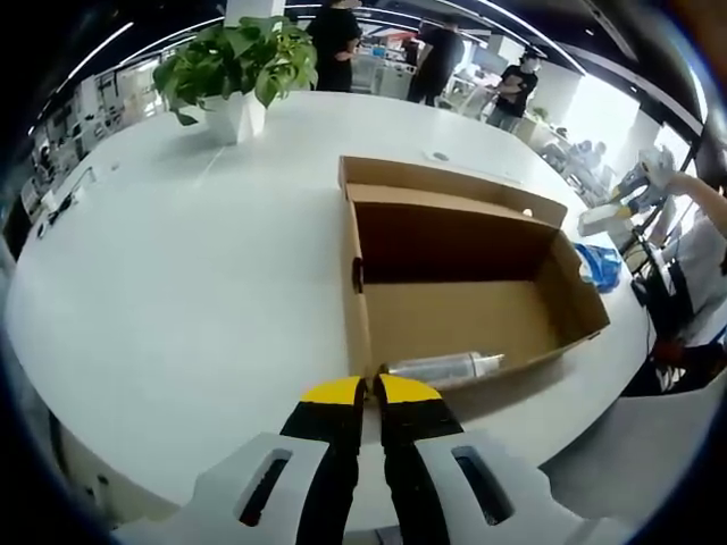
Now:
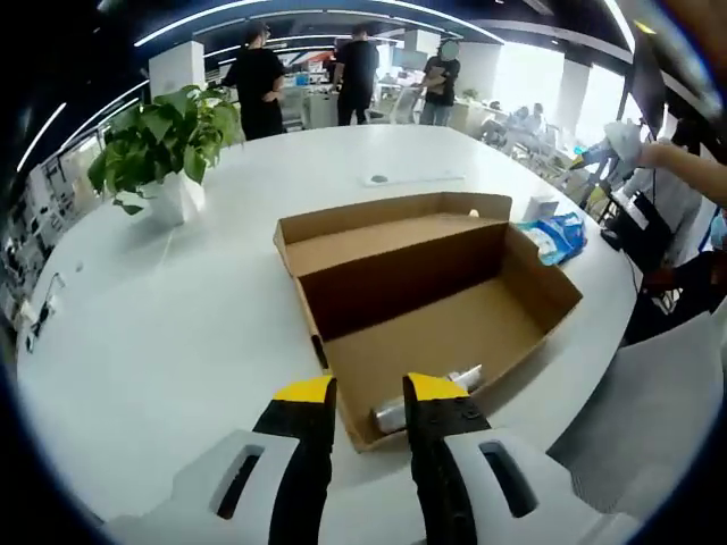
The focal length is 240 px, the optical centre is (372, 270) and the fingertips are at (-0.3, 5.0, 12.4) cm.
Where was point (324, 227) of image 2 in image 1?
[383, 178]
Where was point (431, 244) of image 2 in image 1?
[486, 219]
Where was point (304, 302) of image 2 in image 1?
[354, 226]
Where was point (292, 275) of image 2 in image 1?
[349, 199]
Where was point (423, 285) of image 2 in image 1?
[465, 260]
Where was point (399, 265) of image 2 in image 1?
[452, 228]
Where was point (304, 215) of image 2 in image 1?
[367, 159]
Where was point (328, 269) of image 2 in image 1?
[386, 204]
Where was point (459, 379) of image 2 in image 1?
[479, 361]
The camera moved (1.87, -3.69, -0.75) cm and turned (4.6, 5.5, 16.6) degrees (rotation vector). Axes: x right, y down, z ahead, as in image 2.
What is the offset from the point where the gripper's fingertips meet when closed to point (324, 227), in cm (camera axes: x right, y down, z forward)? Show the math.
Same point in image 1: (383, 178)
Lens distortion: too large to triangulate
Depth by eye ~ 35.3 cm
Right of the camera ~ -7.2 cm
Down from the camera ~ -6.5 cm
Offset = (right, down, depth) - fingertips = (-7.2, -6.5, 35.3) - (-0.3, 5.0, 12.4) = (-6.9, -11.5, 22.9) cm
Between the fingers? no
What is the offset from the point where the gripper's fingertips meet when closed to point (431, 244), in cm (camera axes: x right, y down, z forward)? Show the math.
Same point in image 1: (486, 219)
Lens distortion: too large to triangulate
Depth by eye ~ 25.5 cm
Right of the camera = (x - centre x) * depth / focal length = (431 - 372) * 25.5 / 240 = 6.3 cm
Down from the camera = (y - centre y) * depth / focal length = (244 - 270) * 25.5 / 240 = -2.8 cm
Offset = (right, down, depth) - fingertips = (6.3, -2.8, 25.5) - (-0.3, 5.0, 12.4) = (6.6, -7.8, 13.1) cm
Between the fingers? no
